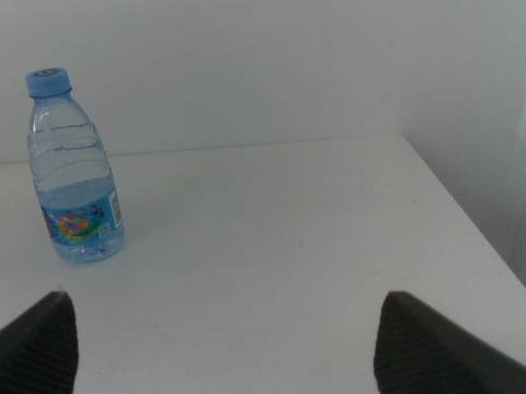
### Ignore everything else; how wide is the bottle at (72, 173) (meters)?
About 0.06 meters

